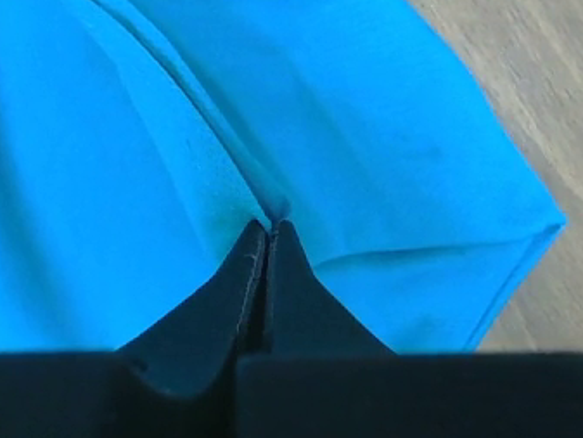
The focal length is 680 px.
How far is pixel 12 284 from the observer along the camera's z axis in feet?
0.656

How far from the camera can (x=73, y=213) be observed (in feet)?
0.642

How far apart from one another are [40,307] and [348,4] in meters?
0.125

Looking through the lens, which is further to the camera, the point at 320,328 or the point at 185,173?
the point at 185,173

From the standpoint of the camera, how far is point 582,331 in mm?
223

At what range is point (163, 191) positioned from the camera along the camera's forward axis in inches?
7.55

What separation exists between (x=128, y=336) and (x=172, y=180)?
5.1 cm

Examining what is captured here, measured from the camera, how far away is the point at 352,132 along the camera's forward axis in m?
0.190

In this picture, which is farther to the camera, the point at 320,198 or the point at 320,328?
the point at 320,198

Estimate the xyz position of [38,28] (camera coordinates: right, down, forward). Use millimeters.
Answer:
(-68, -52, 180)

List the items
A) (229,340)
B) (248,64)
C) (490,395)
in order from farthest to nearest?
(248,64) > (229,340) > (490,395)

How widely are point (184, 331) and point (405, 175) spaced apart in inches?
4.59

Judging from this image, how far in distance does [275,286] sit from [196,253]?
93 millimetres

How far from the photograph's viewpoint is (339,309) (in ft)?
0.319

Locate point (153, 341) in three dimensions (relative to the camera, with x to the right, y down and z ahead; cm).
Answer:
(-1.7, 1.5, 8.6)

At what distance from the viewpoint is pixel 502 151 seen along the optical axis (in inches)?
7.75

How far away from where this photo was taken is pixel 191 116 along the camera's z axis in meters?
0.181

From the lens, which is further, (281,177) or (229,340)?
(281,177)

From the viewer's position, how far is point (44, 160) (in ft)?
0.626

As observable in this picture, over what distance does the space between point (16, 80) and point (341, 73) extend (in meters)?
0.090

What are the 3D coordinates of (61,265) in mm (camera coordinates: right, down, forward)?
(-67, 13, 201)

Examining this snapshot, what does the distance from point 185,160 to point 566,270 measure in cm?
12.4

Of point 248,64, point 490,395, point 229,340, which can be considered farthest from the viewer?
point 248,64
